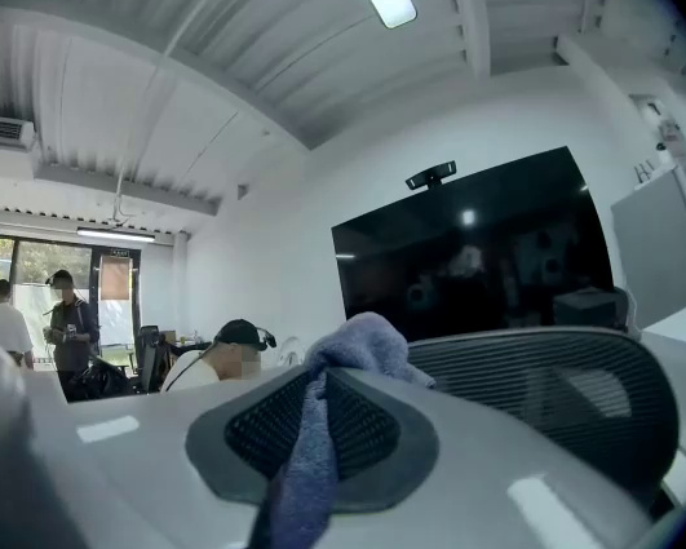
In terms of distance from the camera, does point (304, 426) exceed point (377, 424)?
yes

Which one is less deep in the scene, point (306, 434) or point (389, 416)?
Point (389, 416) is nearer.

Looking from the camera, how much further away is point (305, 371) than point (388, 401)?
Point (305, 371) is 33 millimetres farther back.

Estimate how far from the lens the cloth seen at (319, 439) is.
It's about 93 millimetres away.

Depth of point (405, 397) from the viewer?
Roughly 71 millimetres.

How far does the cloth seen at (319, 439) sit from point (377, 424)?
Around 53 millimetres.

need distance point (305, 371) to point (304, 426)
I get 35 millimetres.

